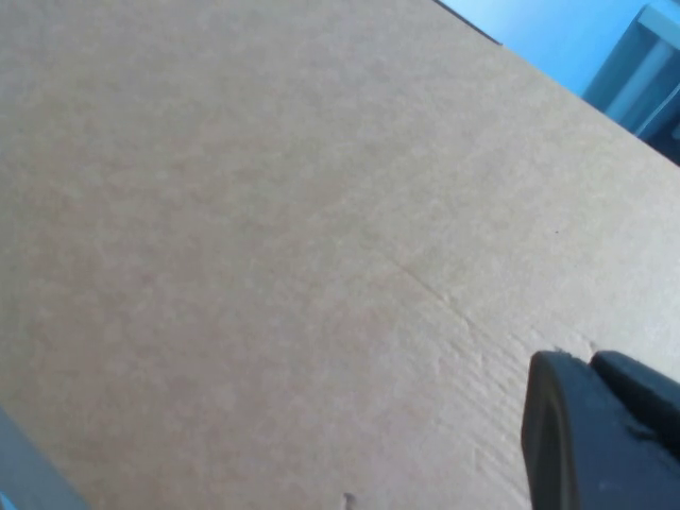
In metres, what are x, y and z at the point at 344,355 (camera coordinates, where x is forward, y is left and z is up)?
(0.354, -0.006, -0.051)

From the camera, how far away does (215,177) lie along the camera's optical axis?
1.335 ft

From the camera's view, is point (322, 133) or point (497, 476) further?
point (322, 133)

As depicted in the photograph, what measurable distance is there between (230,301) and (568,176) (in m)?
0.287

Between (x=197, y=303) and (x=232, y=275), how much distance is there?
27 mm

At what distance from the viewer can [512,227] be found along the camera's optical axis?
44.5cm

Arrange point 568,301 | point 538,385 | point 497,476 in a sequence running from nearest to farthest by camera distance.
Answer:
point 538,385, point 497,476, point 568,301

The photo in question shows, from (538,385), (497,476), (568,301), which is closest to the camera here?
(538,385)

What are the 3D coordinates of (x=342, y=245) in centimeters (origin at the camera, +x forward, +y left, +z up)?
(40.0, -0.6, 1.1)

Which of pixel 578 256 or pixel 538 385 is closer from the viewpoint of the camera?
pixel 538 385

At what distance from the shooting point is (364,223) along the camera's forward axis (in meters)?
0.415

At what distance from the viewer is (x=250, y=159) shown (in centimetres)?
42.3

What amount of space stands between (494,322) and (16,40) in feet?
1.196

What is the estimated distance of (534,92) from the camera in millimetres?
553

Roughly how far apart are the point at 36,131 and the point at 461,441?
1.010 ft

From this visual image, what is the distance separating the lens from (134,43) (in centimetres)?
46.2

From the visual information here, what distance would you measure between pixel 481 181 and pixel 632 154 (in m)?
0.155

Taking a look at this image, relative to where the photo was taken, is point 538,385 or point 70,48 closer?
point 538,385

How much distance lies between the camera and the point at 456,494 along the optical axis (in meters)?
0.320

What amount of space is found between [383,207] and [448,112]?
12.7 cm

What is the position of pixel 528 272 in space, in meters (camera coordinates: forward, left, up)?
(0.423, -0.128, -0.006)

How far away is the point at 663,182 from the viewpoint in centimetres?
51.9

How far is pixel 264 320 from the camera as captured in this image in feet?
1.166
